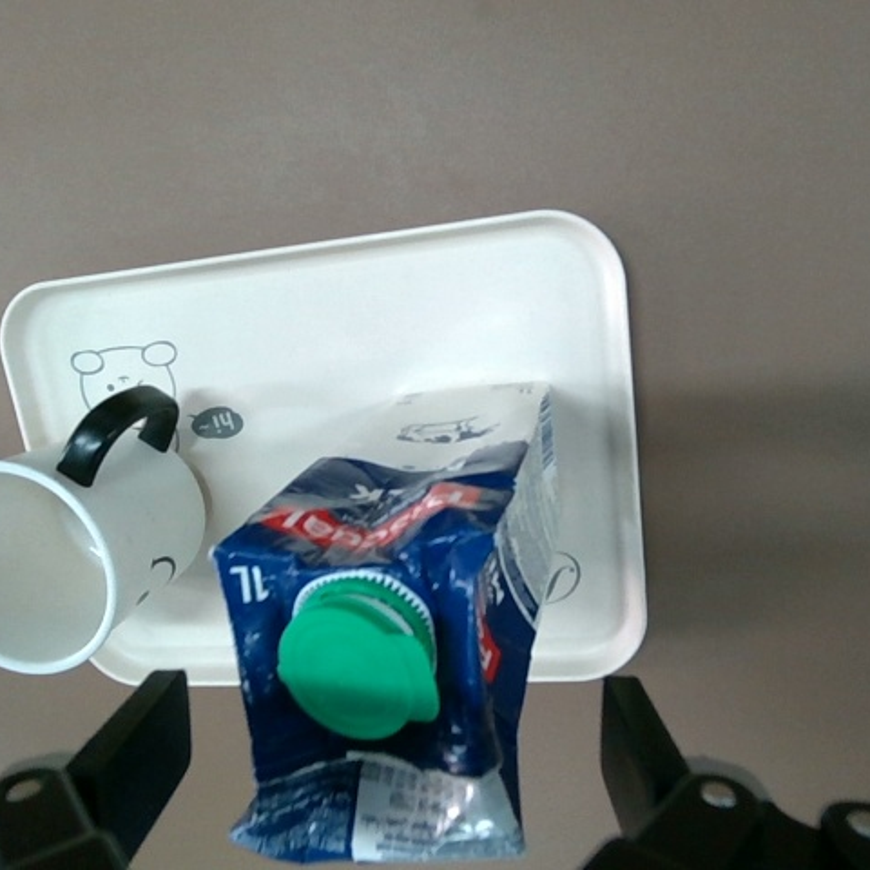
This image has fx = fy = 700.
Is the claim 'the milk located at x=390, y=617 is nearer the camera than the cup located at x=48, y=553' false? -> no
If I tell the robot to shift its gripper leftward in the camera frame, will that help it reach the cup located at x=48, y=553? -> yes
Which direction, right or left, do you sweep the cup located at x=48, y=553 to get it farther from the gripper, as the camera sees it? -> left
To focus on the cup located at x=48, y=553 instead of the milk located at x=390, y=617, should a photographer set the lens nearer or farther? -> farther
